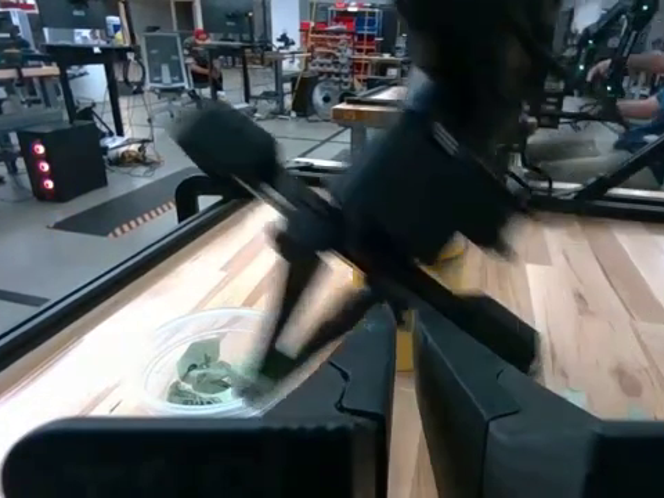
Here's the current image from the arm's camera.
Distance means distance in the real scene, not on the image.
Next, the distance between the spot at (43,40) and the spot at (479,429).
~13ft

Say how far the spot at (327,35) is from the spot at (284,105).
~3ft

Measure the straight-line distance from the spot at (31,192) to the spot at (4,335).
~12ft

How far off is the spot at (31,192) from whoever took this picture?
~11ft

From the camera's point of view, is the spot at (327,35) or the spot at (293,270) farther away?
The spot at (327,35)

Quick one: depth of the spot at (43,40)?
~10ft

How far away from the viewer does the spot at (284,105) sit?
~15ft

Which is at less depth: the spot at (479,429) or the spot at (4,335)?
The spot at (479,429)

